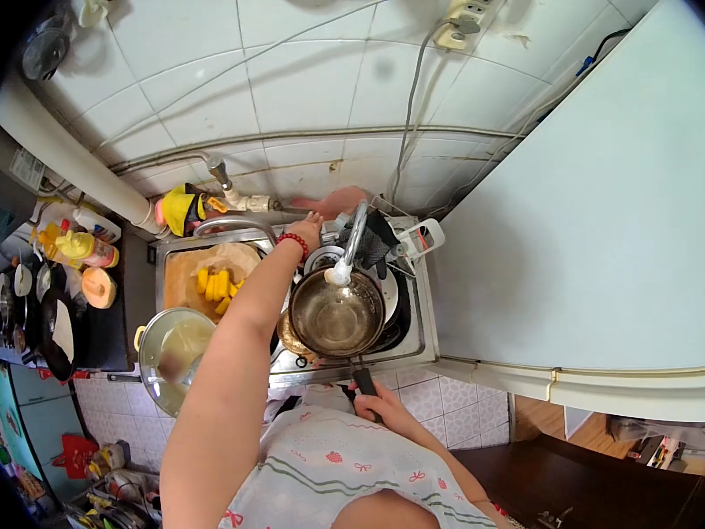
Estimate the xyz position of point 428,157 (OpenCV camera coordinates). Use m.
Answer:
(0.227, -0.329, 0.761)

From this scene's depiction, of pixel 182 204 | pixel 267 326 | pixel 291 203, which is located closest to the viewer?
pixel 267 326

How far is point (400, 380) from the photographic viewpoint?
1387mm

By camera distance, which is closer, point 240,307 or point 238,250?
point 240,307

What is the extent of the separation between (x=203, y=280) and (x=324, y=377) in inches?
15.40

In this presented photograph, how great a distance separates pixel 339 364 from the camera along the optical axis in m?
0.64

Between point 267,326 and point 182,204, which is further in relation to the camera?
point 182,204

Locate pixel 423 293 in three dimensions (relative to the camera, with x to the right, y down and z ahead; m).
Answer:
(0.190, 0.076, 0.707)

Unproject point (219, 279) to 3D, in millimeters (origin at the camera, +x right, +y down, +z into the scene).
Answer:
(-329, 33, 610)

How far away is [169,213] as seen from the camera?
592 mm

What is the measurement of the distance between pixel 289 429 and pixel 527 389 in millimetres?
510

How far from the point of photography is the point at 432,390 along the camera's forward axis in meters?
1.41

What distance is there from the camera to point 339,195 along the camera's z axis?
861 millimetres

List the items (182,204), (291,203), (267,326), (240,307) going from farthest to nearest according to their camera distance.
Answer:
(291,203) > (182,204) > (267,326) > (240,307)

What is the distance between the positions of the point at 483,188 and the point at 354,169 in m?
0.38

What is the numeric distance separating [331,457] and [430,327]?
0.51 metres

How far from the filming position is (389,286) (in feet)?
2.33

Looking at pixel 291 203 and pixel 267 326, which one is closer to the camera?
pixel 267 326

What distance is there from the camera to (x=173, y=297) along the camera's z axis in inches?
24.27

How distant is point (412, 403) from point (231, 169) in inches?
56.84

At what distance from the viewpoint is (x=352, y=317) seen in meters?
0.55

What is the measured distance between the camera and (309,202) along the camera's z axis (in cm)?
89.2

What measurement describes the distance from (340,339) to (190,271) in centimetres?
44.0
